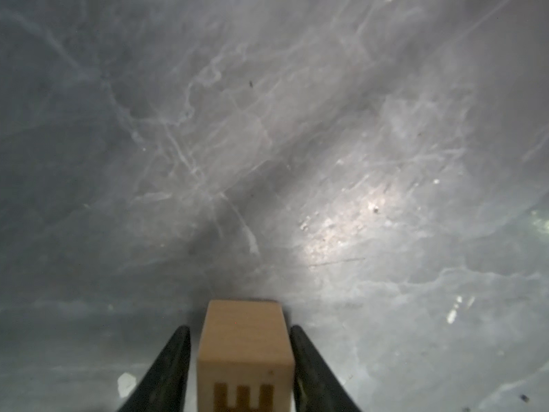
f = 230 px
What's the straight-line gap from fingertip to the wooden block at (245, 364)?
Roughly 1.0 in.
